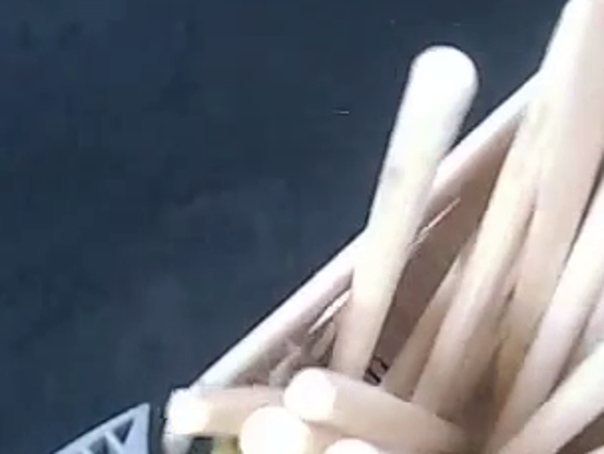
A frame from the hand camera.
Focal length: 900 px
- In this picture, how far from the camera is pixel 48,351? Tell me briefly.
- The depth is 0.291 metres.
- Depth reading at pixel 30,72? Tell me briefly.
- 0.325 metres, roughly.
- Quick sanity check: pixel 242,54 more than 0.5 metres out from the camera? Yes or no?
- No.
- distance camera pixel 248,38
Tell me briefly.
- That's 0.325 metres.
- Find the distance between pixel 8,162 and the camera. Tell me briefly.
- I'd say 0.315 metres.
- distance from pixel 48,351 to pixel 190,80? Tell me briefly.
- I'd say 0.107 metres.
